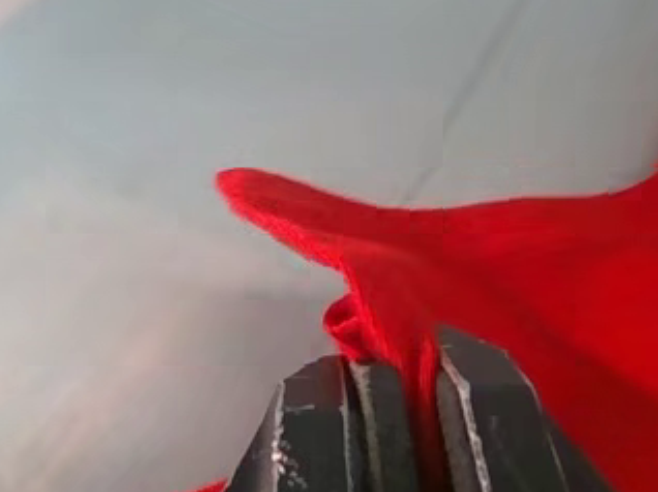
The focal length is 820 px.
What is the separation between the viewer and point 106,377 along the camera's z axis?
0.658ft

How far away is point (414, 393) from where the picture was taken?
8.2cm

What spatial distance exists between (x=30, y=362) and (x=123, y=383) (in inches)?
1.19

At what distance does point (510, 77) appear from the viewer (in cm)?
26.0

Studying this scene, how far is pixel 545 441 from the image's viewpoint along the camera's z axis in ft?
0.221

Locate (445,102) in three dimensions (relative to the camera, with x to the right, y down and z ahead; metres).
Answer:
(0.035, -0.043, 0.253)

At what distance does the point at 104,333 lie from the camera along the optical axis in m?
0.211

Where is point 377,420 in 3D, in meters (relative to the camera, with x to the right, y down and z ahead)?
(0.004, 0.016, 0.073)

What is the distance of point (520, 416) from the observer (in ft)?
0.228

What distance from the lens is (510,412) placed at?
7.0 cm

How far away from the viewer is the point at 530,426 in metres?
0.069

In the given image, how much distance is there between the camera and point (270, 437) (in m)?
0.070

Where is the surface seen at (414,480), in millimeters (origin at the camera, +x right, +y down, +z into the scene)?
(7, 20, 67)
